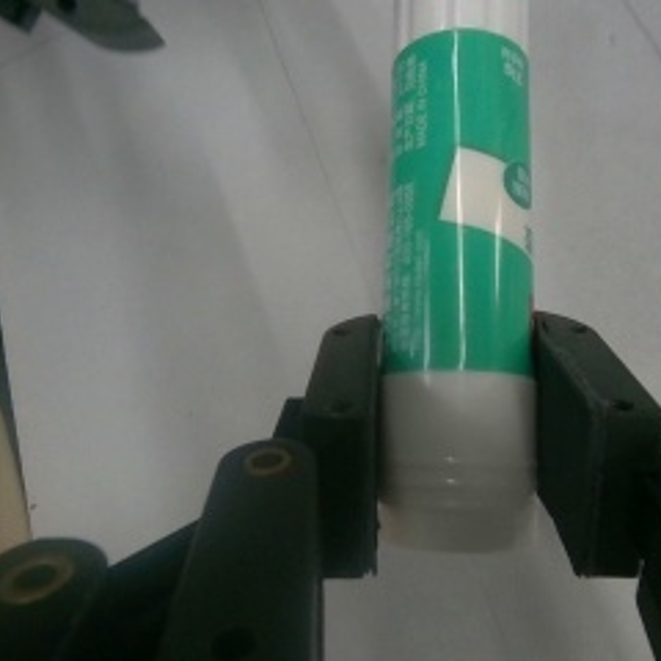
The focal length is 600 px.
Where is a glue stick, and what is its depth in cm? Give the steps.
Location: (455, 359)
Edge pixels: (386, 275), (530, 275)
Size in pixels = 530 - 386 = 144 px
True size ≈ 2.0 cm
Distance from the camera = focal length * true size / size in pixels = 600 * 2.0 / 144 = 8.3 cm
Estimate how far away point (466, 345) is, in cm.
7.7
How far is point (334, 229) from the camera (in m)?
0.159
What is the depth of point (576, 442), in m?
0.073
